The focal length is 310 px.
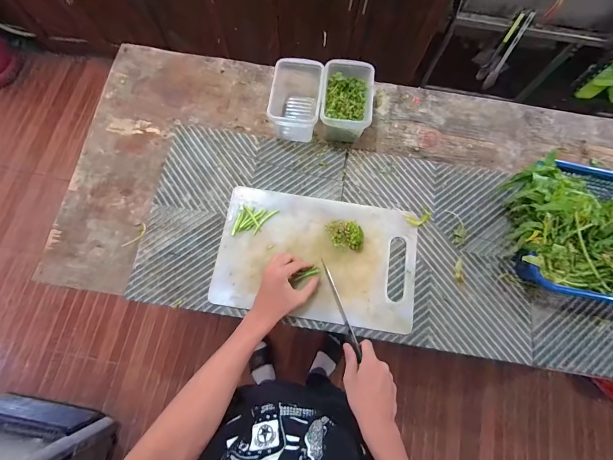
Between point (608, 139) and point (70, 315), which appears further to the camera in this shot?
point (70, 315)

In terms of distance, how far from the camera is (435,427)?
1.432m

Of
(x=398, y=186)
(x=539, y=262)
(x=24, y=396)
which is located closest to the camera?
(x=539, y=262)

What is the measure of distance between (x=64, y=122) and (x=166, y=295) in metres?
1.745

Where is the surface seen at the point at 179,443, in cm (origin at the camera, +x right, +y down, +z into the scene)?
(-16.3, 27.5, 40.5)

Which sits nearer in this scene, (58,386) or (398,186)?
(398,186)

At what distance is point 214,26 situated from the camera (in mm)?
1445

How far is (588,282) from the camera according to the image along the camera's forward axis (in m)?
0.601

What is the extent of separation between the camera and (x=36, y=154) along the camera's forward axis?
5.746 feet

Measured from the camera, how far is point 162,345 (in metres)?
1.428

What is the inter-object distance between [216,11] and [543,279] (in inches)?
61.59

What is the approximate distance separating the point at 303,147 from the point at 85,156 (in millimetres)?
492

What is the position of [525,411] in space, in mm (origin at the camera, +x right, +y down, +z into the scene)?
(1017, 840, 1461)

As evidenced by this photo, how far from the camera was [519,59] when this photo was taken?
1.384m

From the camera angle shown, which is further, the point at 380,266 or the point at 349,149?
the point at 349,149

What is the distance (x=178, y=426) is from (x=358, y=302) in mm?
355

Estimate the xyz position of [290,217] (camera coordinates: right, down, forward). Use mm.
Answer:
(-33, -26, 655)

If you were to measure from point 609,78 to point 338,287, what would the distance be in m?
1.489

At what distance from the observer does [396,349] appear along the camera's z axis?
154.7 cm

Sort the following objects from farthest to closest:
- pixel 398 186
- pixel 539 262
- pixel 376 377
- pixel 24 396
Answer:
pixel 24 396 > pixel 398 186 > pixel 539 262 > pixel 376 377

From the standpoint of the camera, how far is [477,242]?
25.67 inches

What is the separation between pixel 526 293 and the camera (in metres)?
0.623

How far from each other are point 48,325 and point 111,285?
1.186 m
